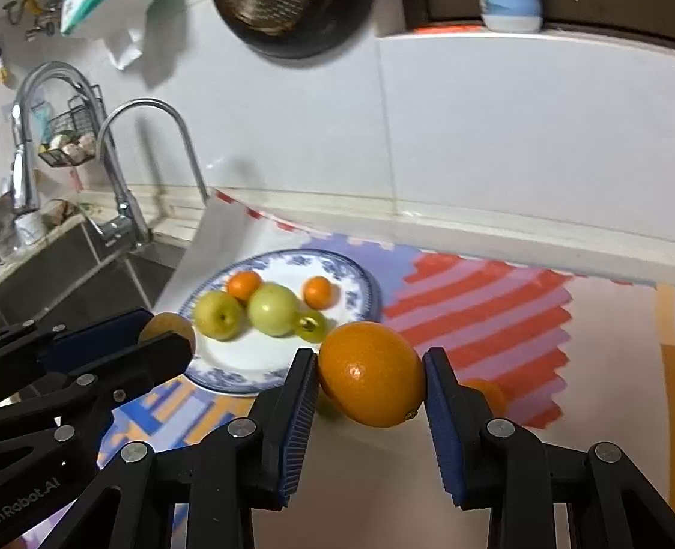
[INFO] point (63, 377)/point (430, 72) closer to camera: point (63, 377)
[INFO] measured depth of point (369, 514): 204 mm
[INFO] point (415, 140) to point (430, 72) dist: 76 mm
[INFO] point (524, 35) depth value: 245 mm
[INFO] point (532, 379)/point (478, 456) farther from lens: point (532, 379)
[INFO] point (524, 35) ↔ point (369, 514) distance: 396 mm
